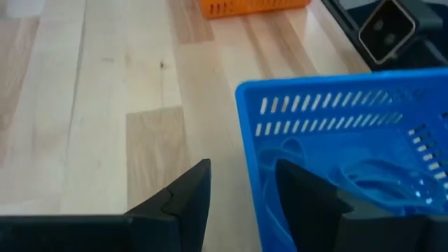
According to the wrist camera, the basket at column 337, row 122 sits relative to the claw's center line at 0.002 m up.
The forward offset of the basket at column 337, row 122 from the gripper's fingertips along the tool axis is 0.063 m.
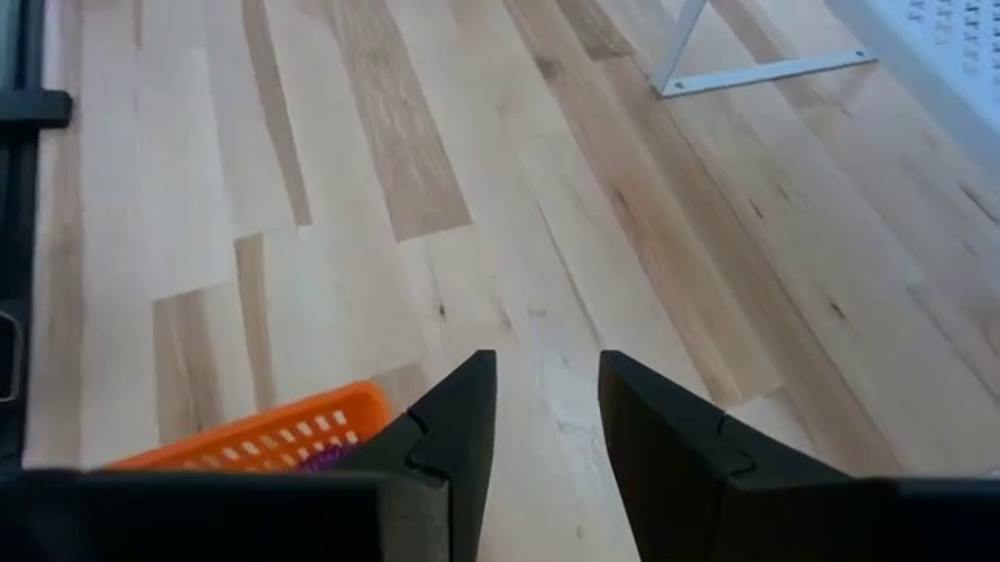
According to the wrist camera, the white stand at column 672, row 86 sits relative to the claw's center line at 0.061 m up.
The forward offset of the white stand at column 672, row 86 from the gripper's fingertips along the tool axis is 0.309 m.
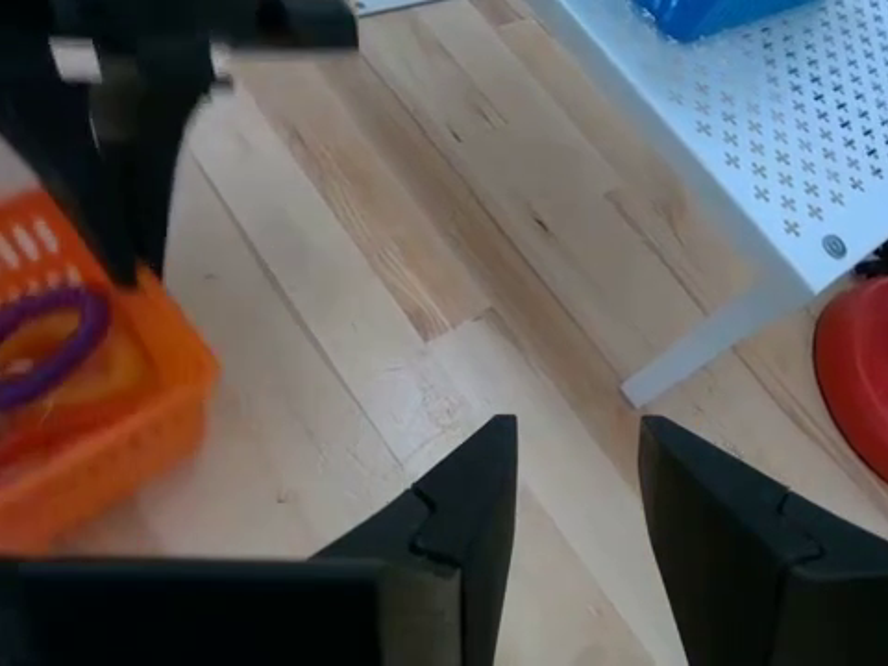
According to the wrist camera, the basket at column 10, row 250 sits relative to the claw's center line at 0.007 m up.
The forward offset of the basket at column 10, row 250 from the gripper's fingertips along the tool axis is 0.124 m.
